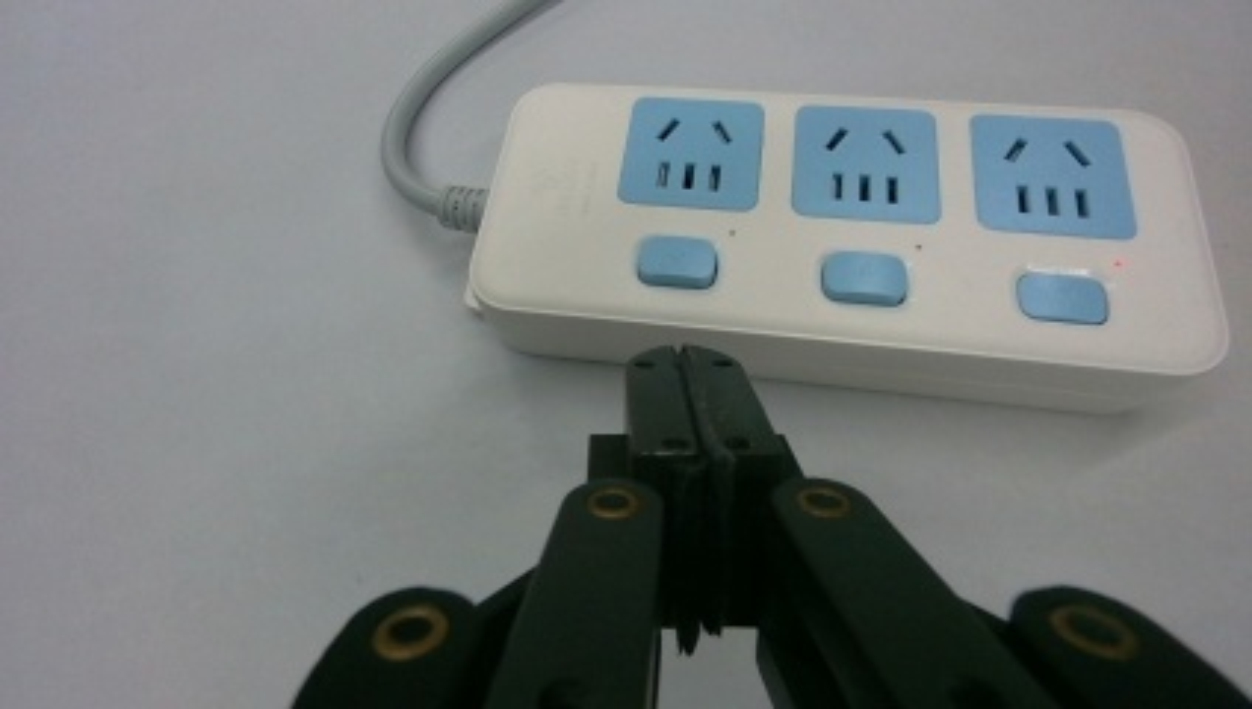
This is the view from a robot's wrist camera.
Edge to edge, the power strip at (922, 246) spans 7.4 cm.
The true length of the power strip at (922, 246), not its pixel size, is 16.6 cm.
